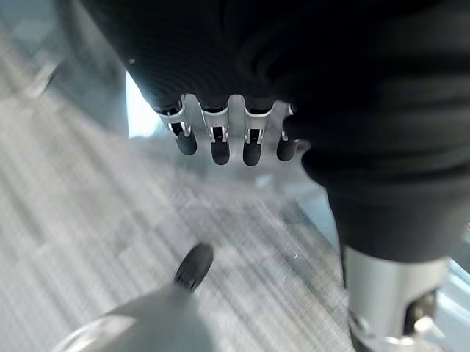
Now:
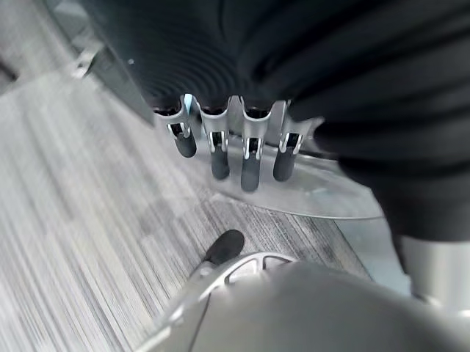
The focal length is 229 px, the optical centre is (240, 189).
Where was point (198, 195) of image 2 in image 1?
[173, 202]
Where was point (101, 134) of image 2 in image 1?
[67, 153]
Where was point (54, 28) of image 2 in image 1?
[8, 54]
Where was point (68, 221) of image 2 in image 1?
[41, 245]
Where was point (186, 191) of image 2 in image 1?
[161, 200]
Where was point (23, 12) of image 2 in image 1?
out of view
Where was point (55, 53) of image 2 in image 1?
[11, 78]
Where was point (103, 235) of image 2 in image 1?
[79, 254]
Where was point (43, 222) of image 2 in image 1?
[13, 249]
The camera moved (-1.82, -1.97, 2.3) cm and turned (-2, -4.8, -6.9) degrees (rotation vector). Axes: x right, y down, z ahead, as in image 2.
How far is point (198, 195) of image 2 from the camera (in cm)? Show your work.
In image 1: (173, 202)
Lens distortion: small
Corrected for the turn = (173, 202) rotated by (2, 4.8, 6.9) degrees = (193, 187)
Shift in y = 187 − 195 = -8 px, too small to triangulate
Estimated depth ≈ 57.4 cm
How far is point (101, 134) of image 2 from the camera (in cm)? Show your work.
In image 1: (67, 153)
Lens distortion: small
Corrected for the turn = (67, 153) rotated by (2, 4.8, 6.9) degrees = (100, 129)
Shift in y = 129 − 134 = -5 px, too small to triangulate
Estimated depth ≈ 57.7 cm
